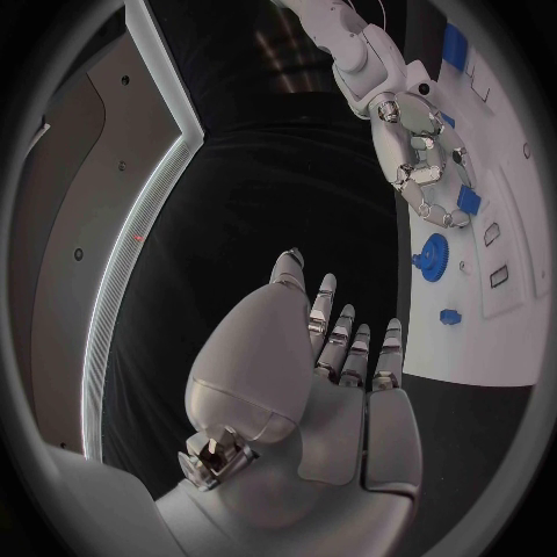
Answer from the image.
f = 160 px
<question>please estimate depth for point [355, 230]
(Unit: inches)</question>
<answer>Close to 26.9in.</answer>
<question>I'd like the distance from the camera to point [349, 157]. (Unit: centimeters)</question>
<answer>Approximately 83.8cm.</answer>
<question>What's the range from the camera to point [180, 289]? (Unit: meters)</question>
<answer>The depth is 0.774m.</answer>
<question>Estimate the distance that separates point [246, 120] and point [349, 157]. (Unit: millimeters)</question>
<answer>approx 898mm</answer>
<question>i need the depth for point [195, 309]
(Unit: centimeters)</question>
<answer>Depth: 72.3cm.</answer>
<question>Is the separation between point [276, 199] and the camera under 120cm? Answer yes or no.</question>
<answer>Yes</answer>
